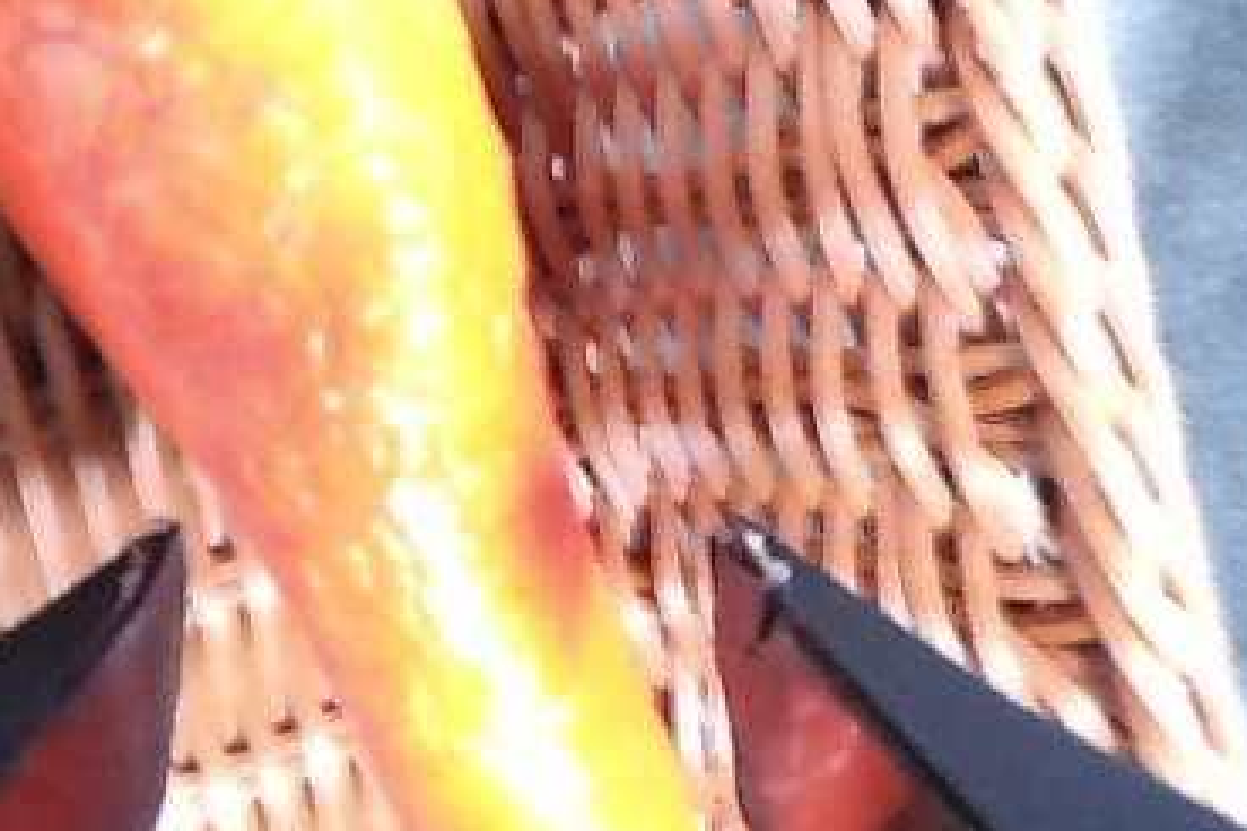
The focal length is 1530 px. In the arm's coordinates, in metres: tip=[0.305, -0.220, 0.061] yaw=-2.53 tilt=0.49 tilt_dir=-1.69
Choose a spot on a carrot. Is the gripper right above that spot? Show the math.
Carrot: at (310, 364)
Spot straight below the gripper: (320, 536)
Offset right in the picture ~ -0.013 m
Offset up in the picture ~ 0.022 m
Picture right, in the arm's axes = (cos(yaw), sin(yaw)) = (cos(-2.53), sin(-2.53)) = (-0.819, -0.574)
Picture up, in the arm's axes = (-sin(yaw), cos(yaw)) = (0.574, -0.819)
Move = offset right * picture right + offset up * picture up = -0.013 * (-0.819, -0.574) + 0.022 * (0.574, -0.819) = (0.023, -0.011) m
New position = tip + move = (0.305, -0.220) + (0.023, -0.011) = (0.328, -0.231) m
Length of the move = sqrt(0.023**2 + (-0.011)**2) = 0.025 m
Lined up (within 0.02 m)? 0.025 >= 0.02, so no
